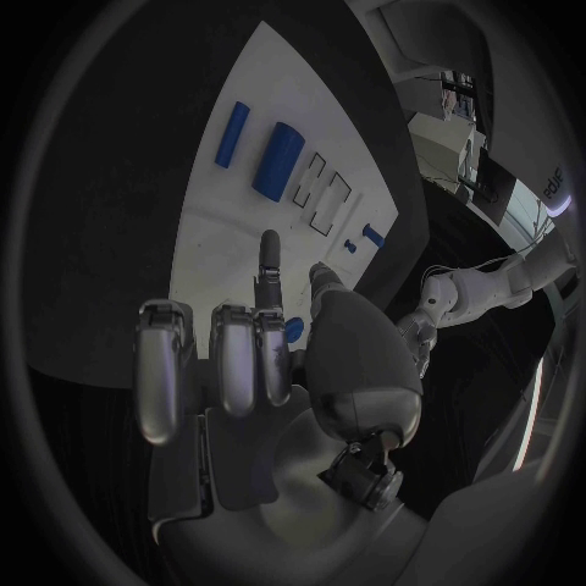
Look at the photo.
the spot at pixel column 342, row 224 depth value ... 26 cm
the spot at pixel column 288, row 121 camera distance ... 14 cm
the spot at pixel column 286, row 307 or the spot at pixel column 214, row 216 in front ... the spot at pixel column 214, row 216
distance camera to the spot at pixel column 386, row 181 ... 26 cm
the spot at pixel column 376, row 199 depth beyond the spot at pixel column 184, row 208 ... 13 cm
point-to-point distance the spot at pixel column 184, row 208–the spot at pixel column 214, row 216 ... 3 cm
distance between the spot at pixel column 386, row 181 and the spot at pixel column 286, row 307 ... 28 cm
